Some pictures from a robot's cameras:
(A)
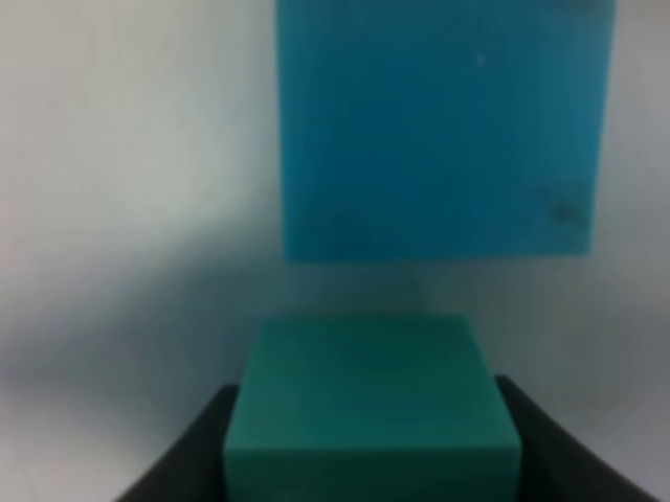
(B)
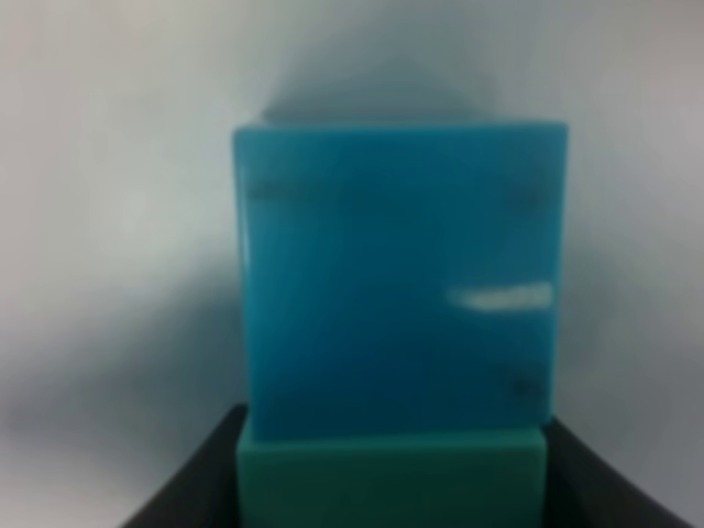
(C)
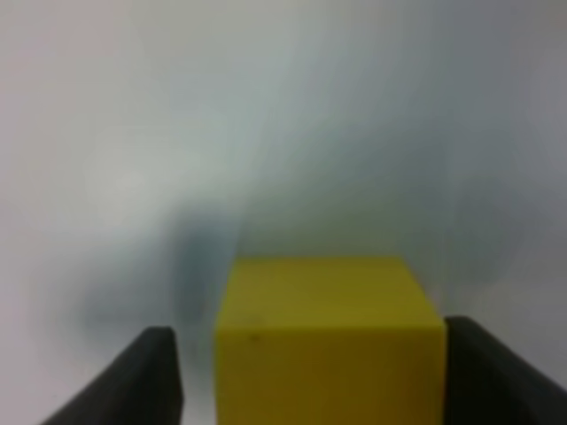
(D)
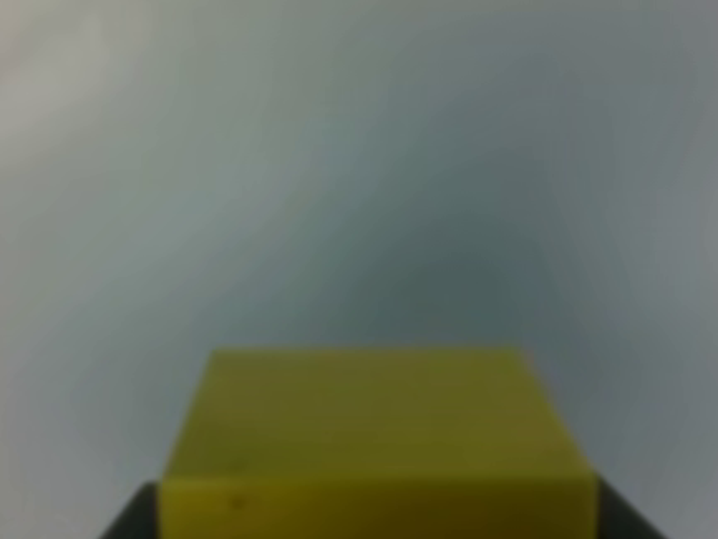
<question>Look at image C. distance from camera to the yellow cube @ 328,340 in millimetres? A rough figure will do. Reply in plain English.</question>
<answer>90mm or so.</answer>
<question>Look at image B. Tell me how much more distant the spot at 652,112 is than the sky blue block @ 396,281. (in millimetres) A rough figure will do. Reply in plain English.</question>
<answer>Roughly 32mm.</answer>
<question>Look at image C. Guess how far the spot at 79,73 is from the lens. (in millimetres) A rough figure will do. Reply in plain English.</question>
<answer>About 117mm from the camera.</answer>
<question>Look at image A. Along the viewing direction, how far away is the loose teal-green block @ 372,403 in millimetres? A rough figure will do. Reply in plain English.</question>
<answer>The depth is 93mm.</answer>
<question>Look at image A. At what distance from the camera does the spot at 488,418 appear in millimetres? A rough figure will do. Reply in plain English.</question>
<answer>Estimated at 90mm.</answer>
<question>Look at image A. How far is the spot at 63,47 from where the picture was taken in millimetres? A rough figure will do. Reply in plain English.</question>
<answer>It's roughly 112mm from the lens.</answer>
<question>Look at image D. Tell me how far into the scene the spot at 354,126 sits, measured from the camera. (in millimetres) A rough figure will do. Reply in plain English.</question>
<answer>Roughly 237mm.</answer>
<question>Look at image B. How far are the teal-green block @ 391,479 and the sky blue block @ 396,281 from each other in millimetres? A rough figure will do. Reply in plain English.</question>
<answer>Straight line: 27mm.</answer>
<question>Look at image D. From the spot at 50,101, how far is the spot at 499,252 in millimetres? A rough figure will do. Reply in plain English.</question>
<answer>roughly 112mm</answer>
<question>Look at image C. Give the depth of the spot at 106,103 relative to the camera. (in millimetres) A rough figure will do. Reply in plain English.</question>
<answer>The depth is 119mm.</answer>
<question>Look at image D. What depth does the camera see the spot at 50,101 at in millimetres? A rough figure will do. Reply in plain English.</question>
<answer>The camera is 225mm from the spot at 50,101.</answer>
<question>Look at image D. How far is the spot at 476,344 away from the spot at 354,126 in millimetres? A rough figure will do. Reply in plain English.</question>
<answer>I get 63mm.</answer>
